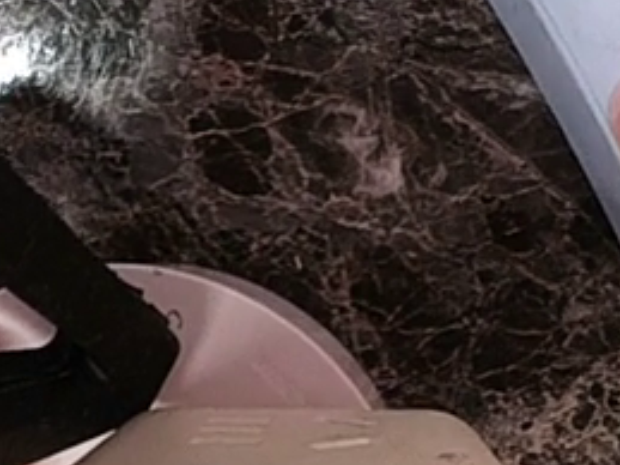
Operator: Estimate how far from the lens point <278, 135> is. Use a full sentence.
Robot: From the lens, point <278, 135> is about 158 millimeters away.
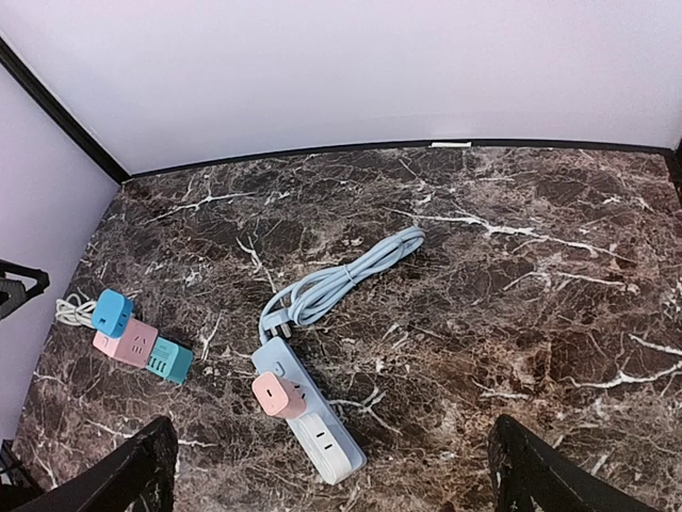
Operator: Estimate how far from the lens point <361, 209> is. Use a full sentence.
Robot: From the lens, point <361, 209> is about 493 millimeters away.
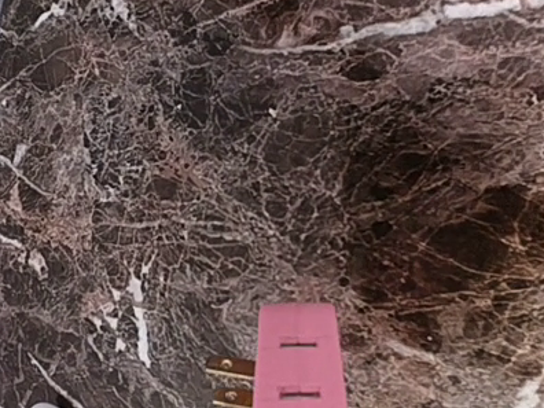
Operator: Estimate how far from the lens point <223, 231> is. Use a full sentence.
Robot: From the lens, point <223, 231> is about 166 millimeters away.
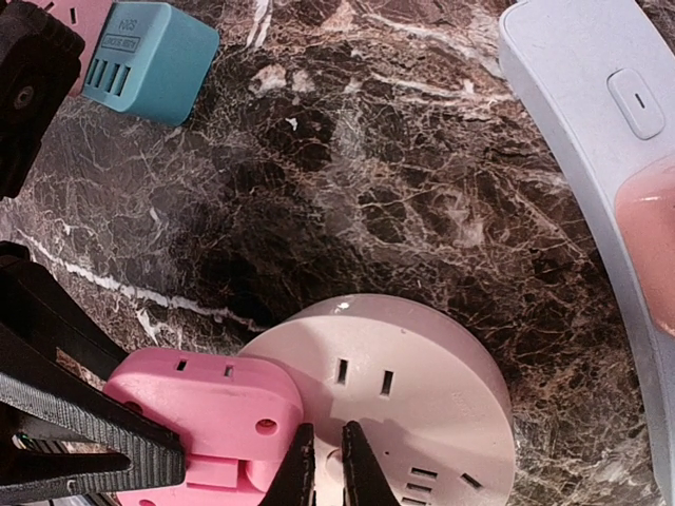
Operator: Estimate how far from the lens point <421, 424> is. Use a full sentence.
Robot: From the lens, point <421, 424> is about 87 millimeters away.
